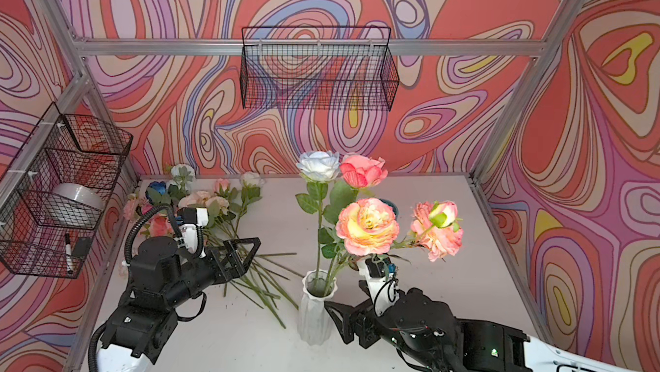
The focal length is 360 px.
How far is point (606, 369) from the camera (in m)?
0.45
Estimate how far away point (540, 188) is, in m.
0.97
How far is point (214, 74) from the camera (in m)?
1.01
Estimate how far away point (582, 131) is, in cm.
83.4
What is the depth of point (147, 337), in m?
0.49
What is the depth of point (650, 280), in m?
0.67
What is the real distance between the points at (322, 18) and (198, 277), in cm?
71.0
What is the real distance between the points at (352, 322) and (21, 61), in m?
0.85
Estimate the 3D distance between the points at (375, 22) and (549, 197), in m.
0.64
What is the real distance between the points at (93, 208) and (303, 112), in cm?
65.5
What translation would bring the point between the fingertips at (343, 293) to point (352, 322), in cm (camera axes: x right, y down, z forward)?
-0.1, 2.5, -9.4
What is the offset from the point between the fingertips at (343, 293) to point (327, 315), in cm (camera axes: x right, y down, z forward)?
-2.3, 6.2, 7.4
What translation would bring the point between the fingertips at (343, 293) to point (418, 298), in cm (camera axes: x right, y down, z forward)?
7.3, -3.5, -18.4
